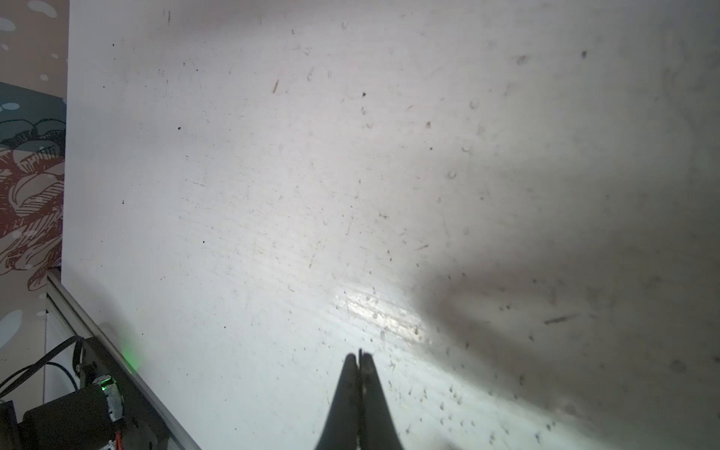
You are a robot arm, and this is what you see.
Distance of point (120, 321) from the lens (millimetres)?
297 millimetres
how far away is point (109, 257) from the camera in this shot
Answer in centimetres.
30.8 centimetres
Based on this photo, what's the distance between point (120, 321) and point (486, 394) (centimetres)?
38.6 centimetres
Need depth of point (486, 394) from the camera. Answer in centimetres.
11.0 centimetres
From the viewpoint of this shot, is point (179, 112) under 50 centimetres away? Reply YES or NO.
YES
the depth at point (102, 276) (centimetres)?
31.9 centimetres
